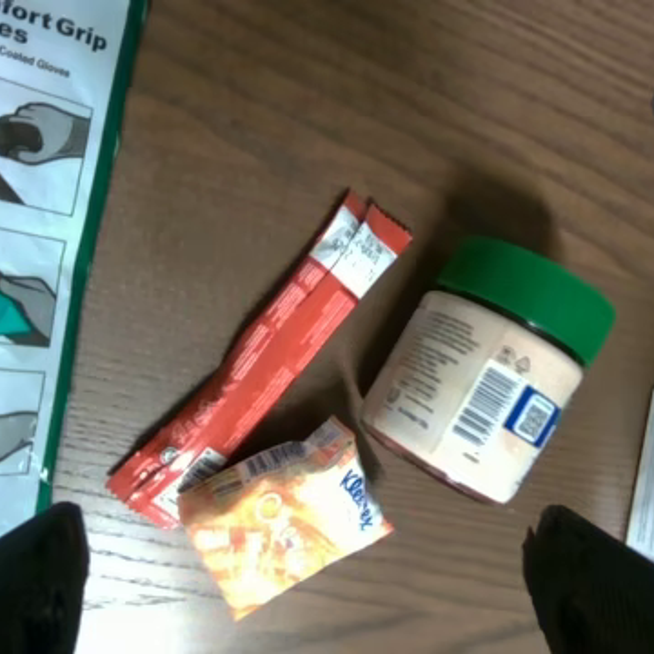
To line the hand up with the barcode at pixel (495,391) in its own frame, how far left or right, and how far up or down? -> right 2.6 in and down 1.4 in
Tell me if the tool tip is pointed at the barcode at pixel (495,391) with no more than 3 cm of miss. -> no
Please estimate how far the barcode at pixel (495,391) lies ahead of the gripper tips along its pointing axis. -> about 4.0 in
